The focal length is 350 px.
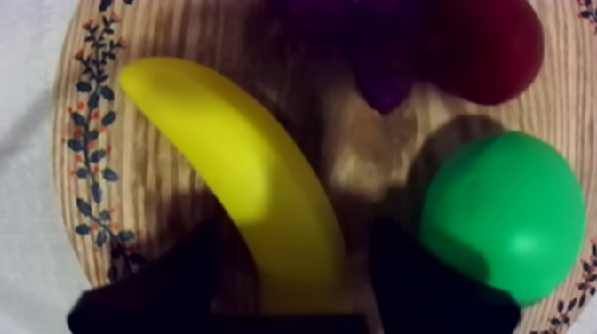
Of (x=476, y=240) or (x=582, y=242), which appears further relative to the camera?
(x=582, y=242)

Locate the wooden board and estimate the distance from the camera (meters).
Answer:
(98, 97), 0.117 meters

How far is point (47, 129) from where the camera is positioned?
12.3cm

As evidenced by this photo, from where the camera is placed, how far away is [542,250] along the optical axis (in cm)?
8.2

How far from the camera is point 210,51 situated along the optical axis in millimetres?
123

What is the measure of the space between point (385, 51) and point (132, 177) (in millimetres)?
103

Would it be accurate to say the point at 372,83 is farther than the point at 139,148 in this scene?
No

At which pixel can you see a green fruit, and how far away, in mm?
(497, 213), 86 mm

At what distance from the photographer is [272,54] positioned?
0.413ft

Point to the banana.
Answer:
(241,169)

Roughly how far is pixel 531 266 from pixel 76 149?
0.167m

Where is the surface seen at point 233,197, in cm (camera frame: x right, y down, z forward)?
(-2.2, 0.9, 9.9)

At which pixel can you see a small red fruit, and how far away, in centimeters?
(484, 41), 9.2 centimeters

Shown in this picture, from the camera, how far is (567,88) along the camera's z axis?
133mm

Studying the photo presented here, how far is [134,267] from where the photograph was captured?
126 mm

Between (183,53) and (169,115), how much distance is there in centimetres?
3.7

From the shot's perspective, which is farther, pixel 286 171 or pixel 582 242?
pixel 582 242

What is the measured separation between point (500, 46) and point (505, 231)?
5.6 centimetres

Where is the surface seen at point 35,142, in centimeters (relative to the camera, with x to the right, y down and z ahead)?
(-12.6, -1.2, 12.3)

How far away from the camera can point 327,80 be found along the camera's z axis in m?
0.129

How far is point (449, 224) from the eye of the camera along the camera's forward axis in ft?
0.312
